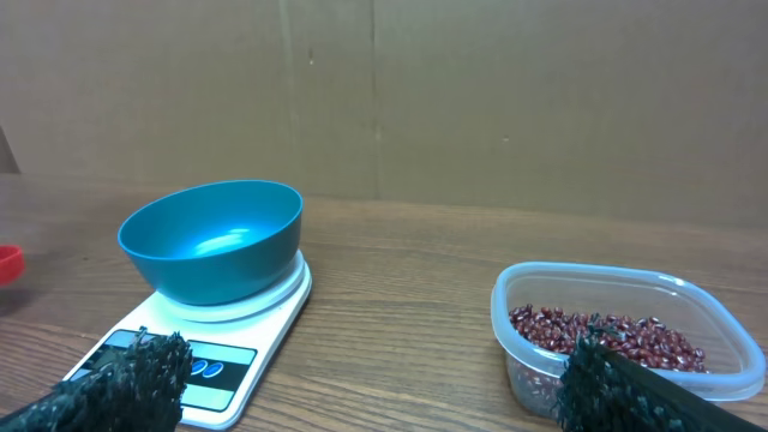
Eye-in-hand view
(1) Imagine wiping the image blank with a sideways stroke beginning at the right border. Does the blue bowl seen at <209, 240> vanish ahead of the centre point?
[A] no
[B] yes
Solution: A
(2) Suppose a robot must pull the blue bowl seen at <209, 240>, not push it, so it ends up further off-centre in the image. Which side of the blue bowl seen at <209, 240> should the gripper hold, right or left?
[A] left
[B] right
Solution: A
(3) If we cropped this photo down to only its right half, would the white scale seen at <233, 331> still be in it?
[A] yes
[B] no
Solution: B
